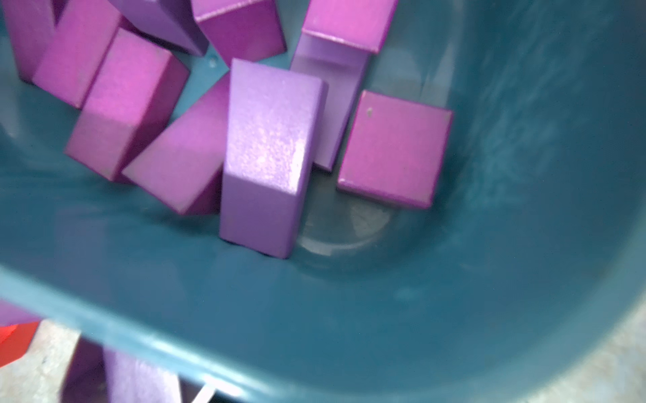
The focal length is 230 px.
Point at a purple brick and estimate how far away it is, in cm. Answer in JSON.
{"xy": [277, 101], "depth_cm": 7.8}
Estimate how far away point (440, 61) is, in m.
0.092
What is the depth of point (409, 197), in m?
0.077
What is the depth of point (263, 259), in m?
0.091
